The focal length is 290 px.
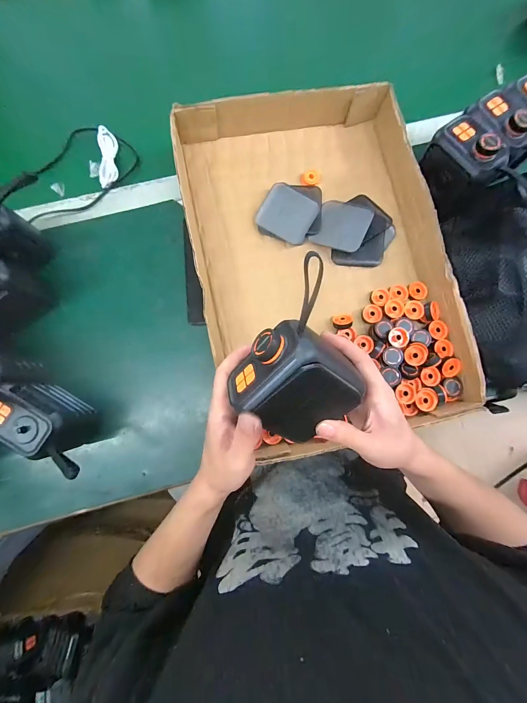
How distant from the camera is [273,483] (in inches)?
16.17

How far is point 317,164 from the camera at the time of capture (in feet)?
1.433

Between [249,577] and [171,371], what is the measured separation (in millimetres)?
251

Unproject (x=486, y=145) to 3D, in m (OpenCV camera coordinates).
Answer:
(0.257, -0.237, 0.332)

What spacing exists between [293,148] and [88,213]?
1.053ft

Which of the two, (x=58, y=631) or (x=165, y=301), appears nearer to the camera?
(x=165, y=301)

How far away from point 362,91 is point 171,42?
0.574m

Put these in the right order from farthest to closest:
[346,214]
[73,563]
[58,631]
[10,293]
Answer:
[73,563] > [58,631] > [346,214] > [10,293]

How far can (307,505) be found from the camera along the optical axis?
345 millimetres

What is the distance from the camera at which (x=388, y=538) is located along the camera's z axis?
10.70 inches

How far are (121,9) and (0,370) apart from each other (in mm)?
800

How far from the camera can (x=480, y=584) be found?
0.707ft

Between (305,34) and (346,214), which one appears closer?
(346,214)

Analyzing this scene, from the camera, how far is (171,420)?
389 mm

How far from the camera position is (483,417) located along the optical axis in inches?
43.29

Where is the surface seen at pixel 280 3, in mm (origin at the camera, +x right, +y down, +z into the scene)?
(38, -777, 644)

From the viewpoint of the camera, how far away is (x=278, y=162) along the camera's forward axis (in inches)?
17.10

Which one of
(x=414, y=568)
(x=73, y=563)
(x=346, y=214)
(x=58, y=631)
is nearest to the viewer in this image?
(x=414, y=568)

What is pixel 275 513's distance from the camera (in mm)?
348

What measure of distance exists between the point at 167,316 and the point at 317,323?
8.34 inches

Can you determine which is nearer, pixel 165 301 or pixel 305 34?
pixel 165 301

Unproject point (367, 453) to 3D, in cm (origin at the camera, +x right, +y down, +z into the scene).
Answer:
(9.1, 8.9, 25.3)
